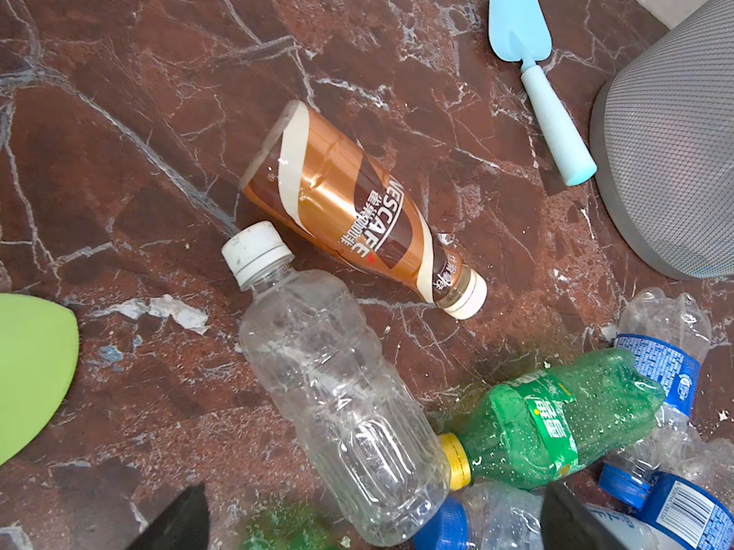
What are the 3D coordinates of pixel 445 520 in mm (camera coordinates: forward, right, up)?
(223, 43, -124)

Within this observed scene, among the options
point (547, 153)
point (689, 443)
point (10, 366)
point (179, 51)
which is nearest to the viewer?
point (10, 366)

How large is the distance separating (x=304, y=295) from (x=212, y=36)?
7.12 inches

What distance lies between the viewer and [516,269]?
1.075 feet

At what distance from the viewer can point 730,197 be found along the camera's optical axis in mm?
310

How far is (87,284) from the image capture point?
0.219 meters

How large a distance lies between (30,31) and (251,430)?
0.240 metres

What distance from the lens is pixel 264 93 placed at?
27.6 cm

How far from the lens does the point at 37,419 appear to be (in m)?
0.196

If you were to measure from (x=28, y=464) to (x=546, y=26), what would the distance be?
474mm

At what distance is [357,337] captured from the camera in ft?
0.689

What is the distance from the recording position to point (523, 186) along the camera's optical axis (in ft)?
1.138

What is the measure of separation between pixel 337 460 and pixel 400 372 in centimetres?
9.1

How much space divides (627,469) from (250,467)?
0.266 m

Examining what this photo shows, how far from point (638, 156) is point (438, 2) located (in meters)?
0.210

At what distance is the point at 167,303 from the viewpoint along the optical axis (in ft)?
0.760

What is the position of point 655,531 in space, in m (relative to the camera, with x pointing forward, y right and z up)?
(0.276, 0.195, -0.162)

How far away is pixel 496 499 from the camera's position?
23.8 centimetres

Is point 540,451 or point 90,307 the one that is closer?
point 90,307

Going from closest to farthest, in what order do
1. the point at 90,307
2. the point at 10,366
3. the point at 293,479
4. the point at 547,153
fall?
the point at 10,366, the point at 90,307, the point at 293,479, the point at 547,153

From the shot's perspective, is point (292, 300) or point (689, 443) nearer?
point (292, 300)

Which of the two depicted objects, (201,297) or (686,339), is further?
(686,339)

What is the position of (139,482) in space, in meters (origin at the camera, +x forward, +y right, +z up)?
(0.212, -0.115, -0.098)
